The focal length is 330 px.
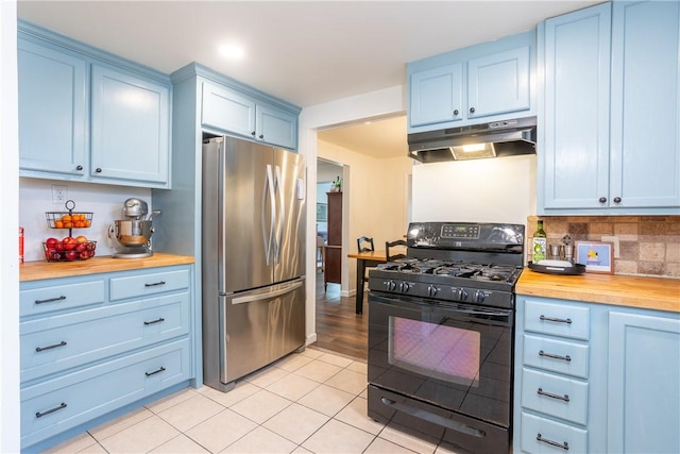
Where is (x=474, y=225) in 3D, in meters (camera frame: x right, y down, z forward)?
(0.92, -0.01, 2.24)

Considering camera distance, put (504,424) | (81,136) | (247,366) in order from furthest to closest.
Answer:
(247,366) → (81,136) → (504,424)

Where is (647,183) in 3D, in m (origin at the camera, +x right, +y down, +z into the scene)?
(1.48, -0.21, 1.56)

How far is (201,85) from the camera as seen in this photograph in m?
2.32

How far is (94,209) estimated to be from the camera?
239cm

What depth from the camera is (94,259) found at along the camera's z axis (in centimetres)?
215

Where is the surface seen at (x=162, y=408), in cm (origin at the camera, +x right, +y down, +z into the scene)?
(-114, 117, 209)

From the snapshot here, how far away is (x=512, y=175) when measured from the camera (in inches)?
87.0

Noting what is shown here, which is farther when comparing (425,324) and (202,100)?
(202,100)

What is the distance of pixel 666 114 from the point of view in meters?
1.50

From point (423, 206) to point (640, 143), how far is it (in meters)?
1.28

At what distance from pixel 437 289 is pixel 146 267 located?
1.78m

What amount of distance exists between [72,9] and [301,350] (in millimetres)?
2804

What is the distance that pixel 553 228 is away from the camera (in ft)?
6.75

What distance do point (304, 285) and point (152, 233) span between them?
1310 mm

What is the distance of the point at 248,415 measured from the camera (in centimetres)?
202

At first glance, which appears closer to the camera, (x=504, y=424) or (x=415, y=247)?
(x=504, y=424)

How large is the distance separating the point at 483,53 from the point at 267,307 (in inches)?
90.2

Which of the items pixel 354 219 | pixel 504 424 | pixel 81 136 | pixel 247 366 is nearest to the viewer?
pixel 504 424

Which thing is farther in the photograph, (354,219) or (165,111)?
(354,219)

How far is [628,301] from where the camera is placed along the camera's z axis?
4.32 ft

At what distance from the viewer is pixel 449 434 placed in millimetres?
1673

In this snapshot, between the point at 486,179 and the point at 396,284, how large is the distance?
1094 mm
